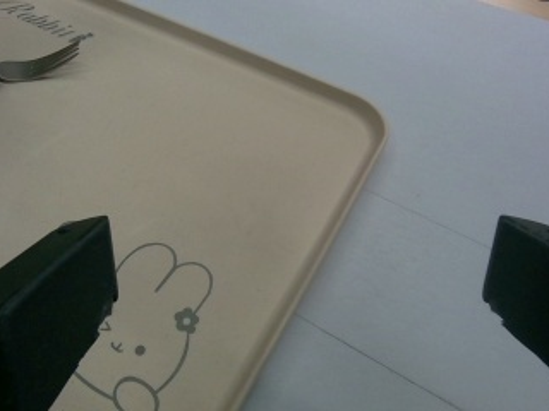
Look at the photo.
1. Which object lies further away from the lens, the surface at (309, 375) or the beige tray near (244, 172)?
beige tray near (244, 172)
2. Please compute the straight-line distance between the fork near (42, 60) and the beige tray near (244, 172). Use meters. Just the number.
0.182
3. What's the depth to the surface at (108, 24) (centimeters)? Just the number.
31.1
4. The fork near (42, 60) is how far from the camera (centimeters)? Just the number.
27.3
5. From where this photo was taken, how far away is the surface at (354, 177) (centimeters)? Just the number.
24.2
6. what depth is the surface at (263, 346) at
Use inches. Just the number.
7.1
